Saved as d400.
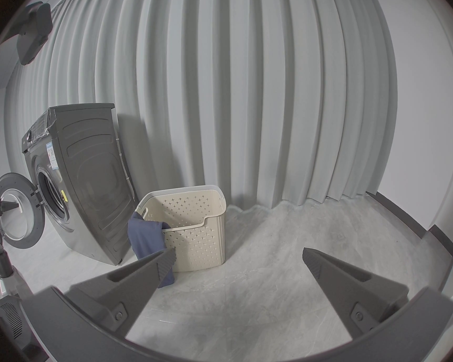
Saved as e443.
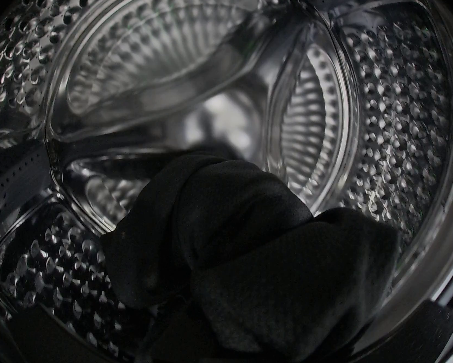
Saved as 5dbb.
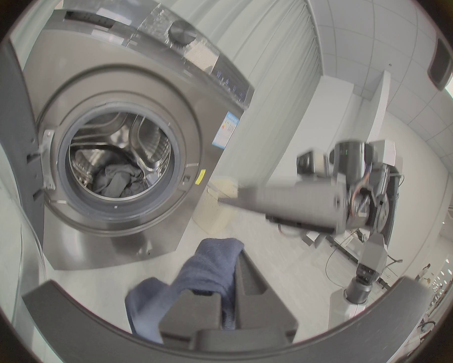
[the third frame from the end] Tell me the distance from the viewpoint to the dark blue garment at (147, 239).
42.5 cm.
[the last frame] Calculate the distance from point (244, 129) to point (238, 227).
98.2 cm.
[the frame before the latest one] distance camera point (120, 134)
13.7 cm.
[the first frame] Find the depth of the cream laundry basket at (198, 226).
48.3 cm.
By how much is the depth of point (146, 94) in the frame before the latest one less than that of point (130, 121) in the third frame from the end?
63.3 cm.
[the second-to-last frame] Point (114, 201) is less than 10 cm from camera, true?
No.
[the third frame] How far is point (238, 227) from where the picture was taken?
113.9 cm.
